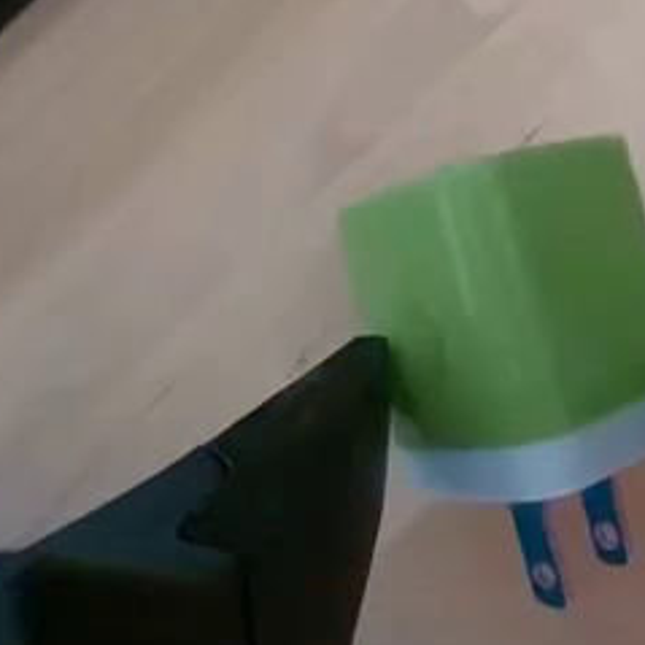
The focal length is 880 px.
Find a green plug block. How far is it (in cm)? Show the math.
Position in the image: (508, 287)
Edges: (474, 162), (567, 492)
Size in pixels = √((567 − 474)² + (492 − 162)²) = 343 px
True size ≈ 3.9 cm
Depth = focal length × true size ÷ size in pixels = 880 × 3.9 ÷ 343 = 10.0 cm
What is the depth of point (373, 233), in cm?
10.8
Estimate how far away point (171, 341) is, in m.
0.132
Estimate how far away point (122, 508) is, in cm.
6.4
